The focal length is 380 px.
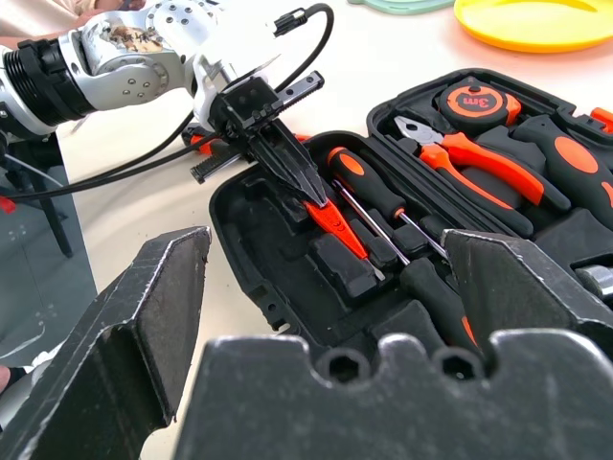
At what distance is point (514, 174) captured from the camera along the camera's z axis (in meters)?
0.26

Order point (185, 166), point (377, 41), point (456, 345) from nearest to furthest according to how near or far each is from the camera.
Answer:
1. point (456, 345)
2. point (185, 166)
3. point (377, 41)

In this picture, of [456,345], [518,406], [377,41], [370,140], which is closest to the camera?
[518,406]

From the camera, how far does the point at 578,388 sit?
43 millimetres

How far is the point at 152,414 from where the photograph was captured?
0.220ft

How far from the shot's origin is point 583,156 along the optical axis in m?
0.26

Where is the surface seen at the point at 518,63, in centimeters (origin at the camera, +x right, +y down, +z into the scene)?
(23.0, -17.3, 40.5)

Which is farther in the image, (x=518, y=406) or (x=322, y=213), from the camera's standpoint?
(x=322, y=213)

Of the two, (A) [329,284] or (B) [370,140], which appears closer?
(A) [329,284]

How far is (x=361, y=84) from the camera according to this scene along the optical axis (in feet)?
1.37

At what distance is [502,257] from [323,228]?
205 millimetres

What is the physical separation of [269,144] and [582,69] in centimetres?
33.9

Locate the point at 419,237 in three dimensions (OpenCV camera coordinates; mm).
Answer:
(75, 7, 247)

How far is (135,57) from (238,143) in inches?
3.79

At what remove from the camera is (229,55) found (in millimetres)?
243

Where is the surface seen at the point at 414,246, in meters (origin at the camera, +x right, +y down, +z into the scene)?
(0.071, 0.013, 0.242)

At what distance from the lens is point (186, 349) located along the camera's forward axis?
0.261 feet

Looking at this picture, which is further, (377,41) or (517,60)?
(377,41)

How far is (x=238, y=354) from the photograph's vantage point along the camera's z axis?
0.05 meters

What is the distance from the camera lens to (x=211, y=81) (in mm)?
249

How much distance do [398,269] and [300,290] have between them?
0.215ft

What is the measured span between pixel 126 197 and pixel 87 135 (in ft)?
0.46
